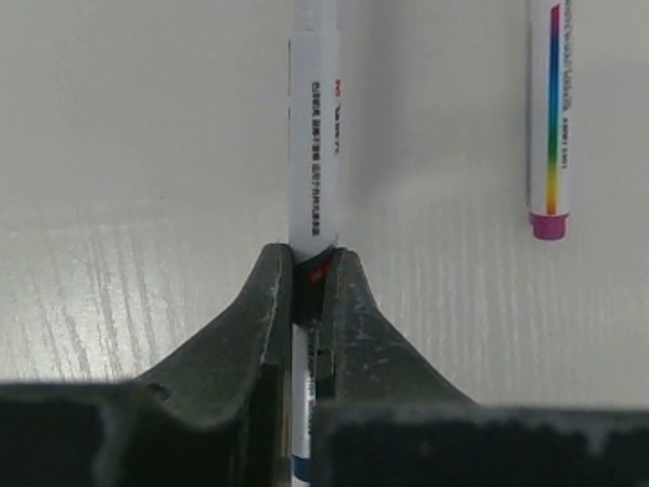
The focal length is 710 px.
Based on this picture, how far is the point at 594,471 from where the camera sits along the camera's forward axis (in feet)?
0.11

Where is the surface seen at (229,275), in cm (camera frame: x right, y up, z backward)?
(-2.5, -0.8, -19.3)

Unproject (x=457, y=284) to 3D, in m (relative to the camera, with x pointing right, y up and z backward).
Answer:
(0.038, -0.011, -0.201)

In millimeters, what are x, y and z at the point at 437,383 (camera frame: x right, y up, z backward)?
(14, -17, -88)

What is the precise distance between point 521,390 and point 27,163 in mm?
153

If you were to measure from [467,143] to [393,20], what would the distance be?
0.126 ft

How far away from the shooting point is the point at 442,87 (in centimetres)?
18.2

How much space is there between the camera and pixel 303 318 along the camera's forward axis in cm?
14.1

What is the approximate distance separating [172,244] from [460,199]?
79mm

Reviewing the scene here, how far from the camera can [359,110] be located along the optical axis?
182 millimetres

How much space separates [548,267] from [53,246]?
13.6 cm

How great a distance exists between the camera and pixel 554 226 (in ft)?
0.64

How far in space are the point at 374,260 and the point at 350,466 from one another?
0.520 ft

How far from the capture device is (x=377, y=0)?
173 mm

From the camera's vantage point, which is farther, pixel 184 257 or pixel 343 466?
pixel 184 257

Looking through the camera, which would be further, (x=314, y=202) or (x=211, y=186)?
(x=211, y=186)

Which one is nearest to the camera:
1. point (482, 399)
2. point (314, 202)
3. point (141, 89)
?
point (314, 202)

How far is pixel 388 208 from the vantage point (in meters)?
0.19

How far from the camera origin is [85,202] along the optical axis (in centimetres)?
18.3

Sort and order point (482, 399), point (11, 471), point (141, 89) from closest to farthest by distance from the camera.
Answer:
point (11, 471) → point (141, 89) → point (482, 399)

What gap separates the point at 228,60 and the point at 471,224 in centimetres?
7.9

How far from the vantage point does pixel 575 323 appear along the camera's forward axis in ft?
0.69
